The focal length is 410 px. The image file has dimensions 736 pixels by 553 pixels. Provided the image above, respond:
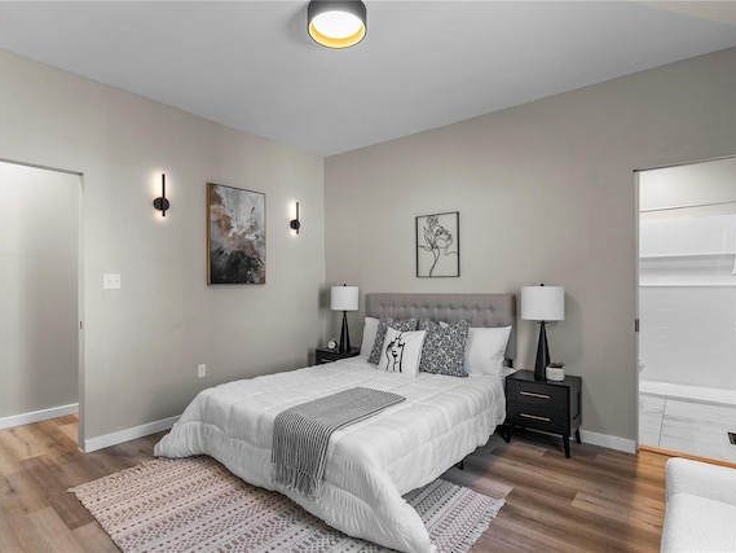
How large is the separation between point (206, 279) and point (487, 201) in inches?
108

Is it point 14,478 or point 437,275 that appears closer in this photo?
point 14,478

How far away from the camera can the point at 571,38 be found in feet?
8.75

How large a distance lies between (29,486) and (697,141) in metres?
4.98

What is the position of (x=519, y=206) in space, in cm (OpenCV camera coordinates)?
(134, -62, 369)

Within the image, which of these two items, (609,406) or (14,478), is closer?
(14,478)

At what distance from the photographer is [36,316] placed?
3.89 metres

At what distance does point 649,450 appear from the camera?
3189 millimetres

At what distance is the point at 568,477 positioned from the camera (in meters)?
2.73

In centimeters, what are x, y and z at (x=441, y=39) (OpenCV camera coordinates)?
(47, -151, 265)

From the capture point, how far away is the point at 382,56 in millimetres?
2823

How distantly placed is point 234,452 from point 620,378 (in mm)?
2856

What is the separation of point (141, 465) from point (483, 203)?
11.4 ft

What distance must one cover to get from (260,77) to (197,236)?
5.07 feet

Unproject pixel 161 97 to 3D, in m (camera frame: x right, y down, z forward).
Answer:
(-1.75, -1.51, 3.45)

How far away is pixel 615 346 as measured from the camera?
10.6 ft

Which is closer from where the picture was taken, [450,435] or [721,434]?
[450,435]

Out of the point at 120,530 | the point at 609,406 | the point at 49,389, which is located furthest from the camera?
the point at 49,389

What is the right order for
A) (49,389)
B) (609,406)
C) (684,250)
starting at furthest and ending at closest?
(684,250), (49,389), (609,406)

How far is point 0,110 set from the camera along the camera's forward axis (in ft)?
8.84

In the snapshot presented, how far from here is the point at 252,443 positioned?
8.08 feet

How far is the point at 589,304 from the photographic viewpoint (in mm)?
3342

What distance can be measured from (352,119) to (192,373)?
9.22 feet
